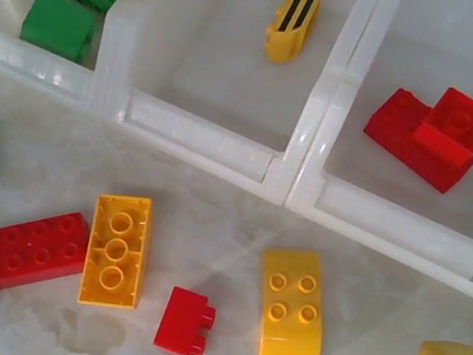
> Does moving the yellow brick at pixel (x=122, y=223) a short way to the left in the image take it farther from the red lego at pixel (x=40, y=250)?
no
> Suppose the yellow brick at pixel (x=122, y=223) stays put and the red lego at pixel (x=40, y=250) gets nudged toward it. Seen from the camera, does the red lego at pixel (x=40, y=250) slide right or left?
right
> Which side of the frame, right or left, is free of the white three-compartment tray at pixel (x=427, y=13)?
left
